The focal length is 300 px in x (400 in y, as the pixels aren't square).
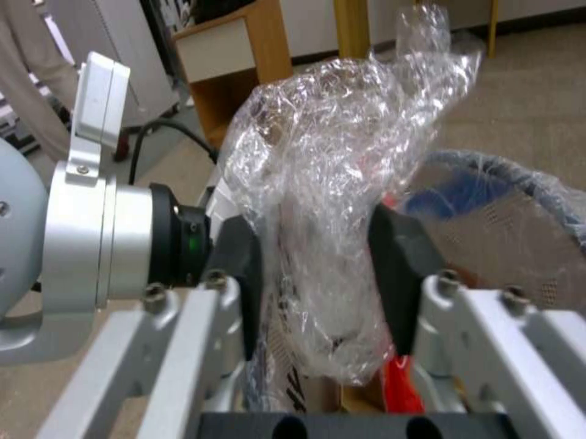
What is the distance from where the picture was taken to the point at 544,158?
0.840 m

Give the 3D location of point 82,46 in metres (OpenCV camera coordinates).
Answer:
(-1.483, -0.923, 2.061)

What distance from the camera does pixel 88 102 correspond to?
0.183 metres

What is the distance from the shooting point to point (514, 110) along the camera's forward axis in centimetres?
104.7

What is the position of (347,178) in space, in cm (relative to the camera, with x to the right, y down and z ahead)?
(2.1, -1.3, 12.0)

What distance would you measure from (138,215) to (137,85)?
222.4cm

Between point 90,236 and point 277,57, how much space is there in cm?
131.2

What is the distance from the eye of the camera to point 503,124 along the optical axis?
1004 mm

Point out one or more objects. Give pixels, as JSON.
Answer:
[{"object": "crumpled clear plastic wad", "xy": [336, 201]}]

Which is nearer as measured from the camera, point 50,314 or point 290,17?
point 50,314

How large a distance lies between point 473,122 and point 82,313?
3.988 feet

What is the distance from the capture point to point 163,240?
0.206 m

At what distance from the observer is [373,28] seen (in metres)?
1.806

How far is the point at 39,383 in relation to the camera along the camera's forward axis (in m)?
0.781

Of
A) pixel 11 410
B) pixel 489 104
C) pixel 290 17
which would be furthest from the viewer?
pixel 290 17

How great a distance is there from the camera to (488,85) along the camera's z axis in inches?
47.78

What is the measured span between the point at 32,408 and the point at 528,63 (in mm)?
1919

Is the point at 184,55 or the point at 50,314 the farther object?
the point at 184,55
